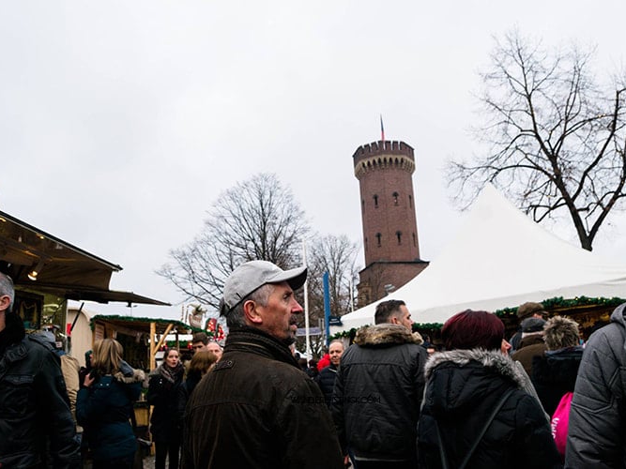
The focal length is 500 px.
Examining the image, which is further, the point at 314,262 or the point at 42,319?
the point at 314,262

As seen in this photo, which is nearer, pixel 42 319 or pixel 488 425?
pixel 488 425

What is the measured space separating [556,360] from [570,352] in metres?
0.16

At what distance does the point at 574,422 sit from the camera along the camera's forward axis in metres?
2.17

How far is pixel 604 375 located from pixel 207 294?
28.1 m

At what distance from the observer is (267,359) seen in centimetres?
174

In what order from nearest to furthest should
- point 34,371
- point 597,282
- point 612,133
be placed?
1. point 34,371
2. point 597,282
3. point 612,133

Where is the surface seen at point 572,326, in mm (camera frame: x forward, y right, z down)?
(3281, 1708, 608)

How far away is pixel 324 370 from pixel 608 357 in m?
4.69

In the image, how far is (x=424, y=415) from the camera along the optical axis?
8.29 ft

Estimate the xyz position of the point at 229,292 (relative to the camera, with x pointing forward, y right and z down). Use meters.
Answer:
(1.98, -0.33, 0.23)

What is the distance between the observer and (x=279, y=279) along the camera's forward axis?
195 centimetres

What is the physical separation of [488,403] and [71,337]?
12.1 metres

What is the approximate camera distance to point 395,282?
4935 centimetres

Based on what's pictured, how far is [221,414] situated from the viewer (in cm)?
163

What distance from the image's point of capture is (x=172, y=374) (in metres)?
6.17

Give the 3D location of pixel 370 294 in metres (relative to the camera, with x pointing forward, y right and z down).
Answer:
(47.94, 5.50, 5.73)

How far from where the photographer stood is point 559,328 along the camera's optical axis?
3.31 m

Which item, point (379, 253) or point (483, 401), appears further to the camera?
point (379, 253)

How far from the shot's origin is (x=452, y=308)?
942 centimetres

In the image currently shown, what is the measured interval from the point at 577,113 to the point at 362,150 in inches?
1483

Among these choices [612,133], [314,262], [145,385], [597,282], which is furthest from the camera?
[314,262]

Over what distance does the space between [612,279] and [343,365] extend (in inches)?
246
